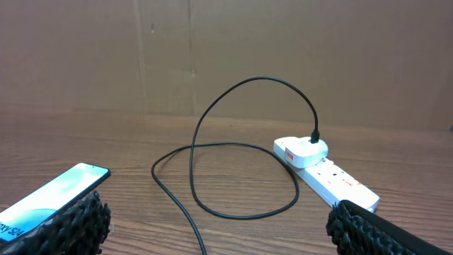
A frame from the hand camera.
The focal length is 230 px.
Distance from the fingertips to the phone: 14 in.
